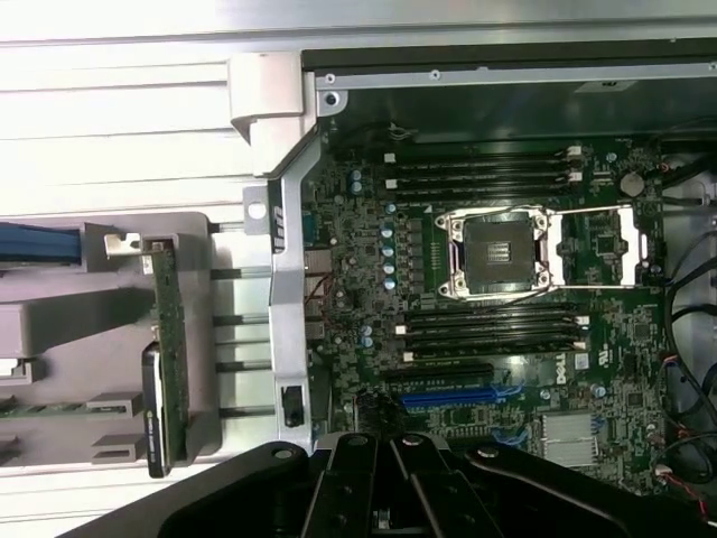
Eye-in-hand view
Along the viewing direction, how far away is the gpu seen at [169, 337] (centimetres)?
Roughly 30.9 centimeters from the viewpoint.

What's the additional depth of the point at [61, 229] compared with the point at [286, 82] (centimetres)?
Around 10.8 centimeters, I think.

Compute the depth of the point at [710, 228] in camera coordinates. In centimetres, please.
It's 37.8 centimeters away.

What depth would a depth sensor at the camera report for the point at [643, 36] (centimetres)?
Roughly 36.9 centimeters.

